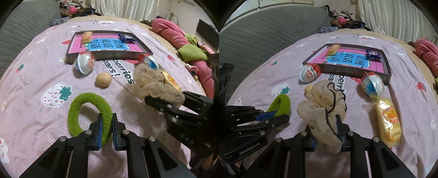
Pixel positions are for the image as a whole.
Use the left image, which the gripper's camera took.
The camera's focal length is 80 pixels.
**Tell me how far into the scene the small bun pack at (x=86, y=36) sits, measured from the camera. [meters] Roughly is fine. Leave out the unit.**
0.30

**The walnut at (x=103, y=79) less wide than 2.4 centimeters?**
no

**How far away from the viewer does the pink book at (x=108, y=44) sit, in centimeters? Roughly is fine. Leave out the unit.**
30

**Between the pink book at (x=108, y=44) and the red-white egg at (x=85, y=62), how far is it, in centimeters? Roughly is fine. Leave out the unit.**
19

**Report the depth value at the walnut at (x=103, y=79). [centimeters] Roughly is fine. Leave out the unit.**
17

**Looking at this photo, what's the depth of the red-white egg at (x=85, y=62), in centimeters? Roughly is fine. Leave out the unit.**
18

